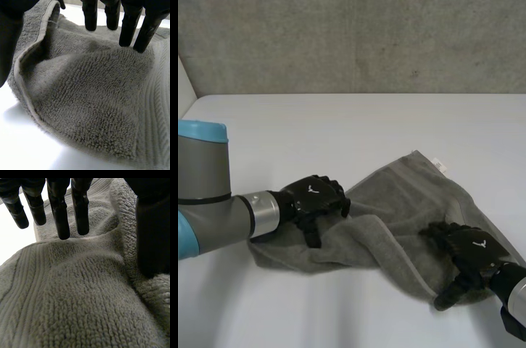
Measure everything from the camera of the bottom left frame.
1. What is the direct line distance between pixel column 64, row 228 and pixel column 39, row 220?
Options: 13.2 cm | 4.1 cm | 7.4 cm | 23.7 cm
4.1 cm
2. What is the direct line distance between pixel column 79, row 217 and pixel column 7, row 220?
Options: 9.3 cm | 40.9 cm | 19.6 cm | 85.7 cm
40.9 cm
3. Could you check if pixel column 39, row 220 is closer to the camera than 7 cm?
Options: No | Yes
No
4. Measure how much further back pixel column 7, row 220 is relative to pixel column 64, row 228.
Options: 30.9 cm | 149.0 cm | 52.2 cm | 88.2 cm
30.9 cm
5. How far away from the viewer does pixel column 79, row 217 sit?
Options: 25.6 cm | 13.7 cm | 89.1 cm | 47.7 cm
13.7 cm
